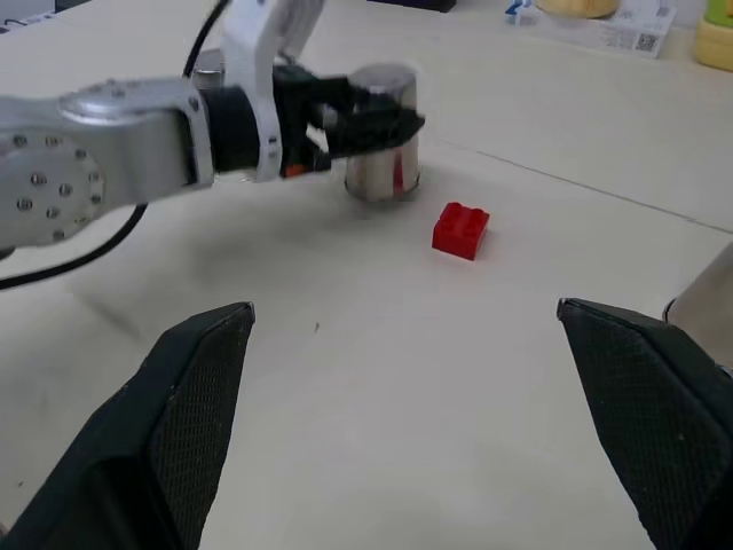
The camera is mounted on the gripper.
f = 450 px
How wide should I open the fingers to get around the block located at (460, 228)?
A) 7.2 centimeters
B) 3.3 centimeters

B

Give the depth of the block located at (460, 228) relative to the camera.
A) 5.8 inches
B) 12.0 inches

B

